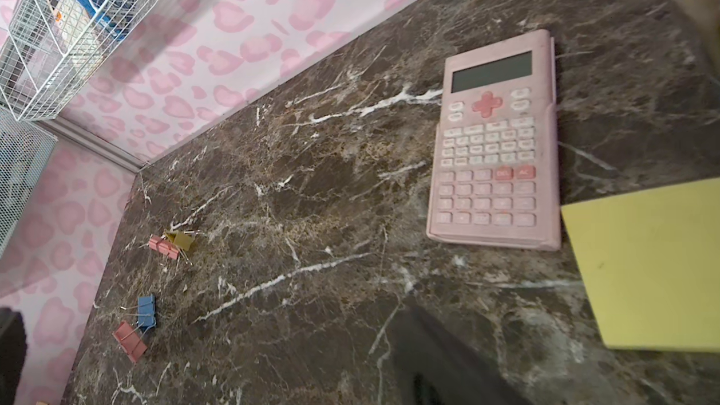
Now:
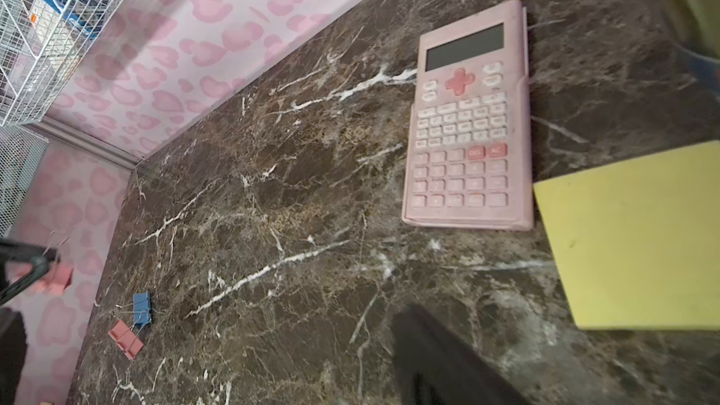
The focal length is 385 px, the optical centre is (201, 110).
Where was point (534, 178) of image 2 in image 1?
[561, 201]
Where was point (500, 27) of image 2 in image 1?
[528, 54]
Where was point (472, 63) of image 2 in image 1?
[500, 87]
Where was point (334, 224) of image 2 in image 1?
[353, 236]
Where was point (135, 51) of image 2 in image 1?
[153, 55]
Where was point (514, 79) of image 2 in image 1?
[543, 105]
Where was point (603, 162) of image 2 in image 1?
[631, 189]
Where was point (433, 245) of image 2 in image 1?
[457, 261]
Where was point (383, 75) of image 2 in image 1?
[406, 94]
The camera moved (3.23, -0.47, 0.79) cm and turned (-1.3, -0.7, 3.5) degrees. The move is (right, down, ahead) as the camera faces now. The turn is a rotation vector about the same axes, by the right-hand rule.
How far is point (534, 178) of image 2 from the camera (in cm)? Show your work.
Match in image 1: (561, 201)
Lens distortion: small
Corrected for the turn = (561, 201) rotated by (1.3, 0.7, -3.5) degrees = (573, 170)
Disparity in x = 573 - 534 = 39 px
Pixels from centre = 573 - 201 = 372 px
Depth = (focal length * move right - pixels from centre * move ahead) / disparity = (385 * 3.23 - 372 * 0.79) / 39 = (1243.55 - 293.88) / 39 = 949.67 / 39 = 24.4 cm
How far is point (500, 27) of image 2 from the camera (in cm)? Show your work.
Match in image 1: (528, 54)
Lens distortion: small
Corrected for the turn = (528, 54) rotated by (1.3, 0.7, -3.5) degrees = (533, 24)
Disparity in x = 533 - 500 = 33 px
Pixels from centre = 533 - 201 = 332 px
Depth = (focal length * move right - pixels from centre * move ahead) / disparity = (385 * 3.23 - 332 * 0.79) / 33 = (1243.55 - 262.28) / 33 = 981.27 / 33 = 29.7 cm
